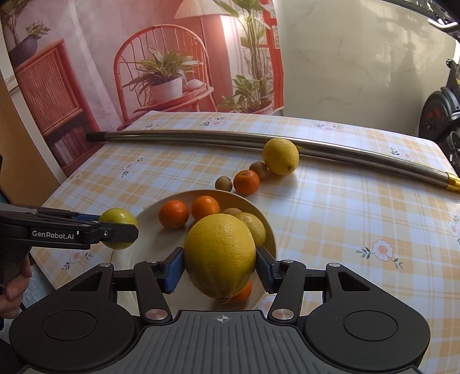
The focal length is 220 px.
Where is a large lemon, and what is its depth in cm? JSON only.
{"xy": [219, 253], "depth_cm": 11.3}
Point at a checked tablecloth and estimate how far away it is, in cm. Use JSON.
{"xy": [359, 207], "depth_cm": 25.7}
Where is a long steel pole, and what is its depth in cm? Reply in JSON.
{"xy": [201, 136], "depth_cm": 42.6}
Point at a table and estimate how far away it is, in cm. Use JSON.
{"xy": [326, 206], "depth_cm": 27.1}
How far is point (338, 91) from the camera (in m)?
1.094
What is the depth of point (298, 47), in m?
1.005
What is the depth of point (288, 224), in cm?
26.5
